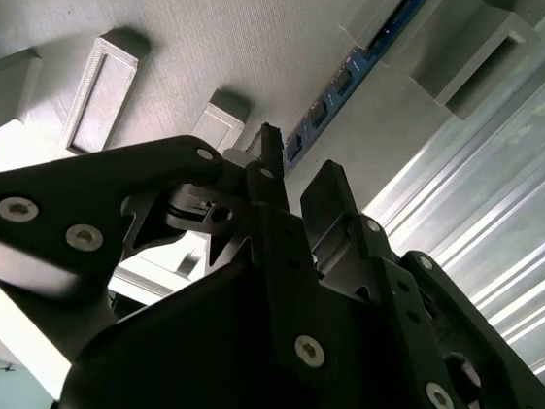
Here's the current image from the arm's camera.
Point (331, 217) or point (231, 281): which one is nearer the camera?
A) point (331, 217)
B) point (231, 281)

B

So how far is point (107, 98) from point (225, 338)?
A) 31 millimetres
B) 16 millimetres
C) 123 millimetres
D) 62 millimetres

C

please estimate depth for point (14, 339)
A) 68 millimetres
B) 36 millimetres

A

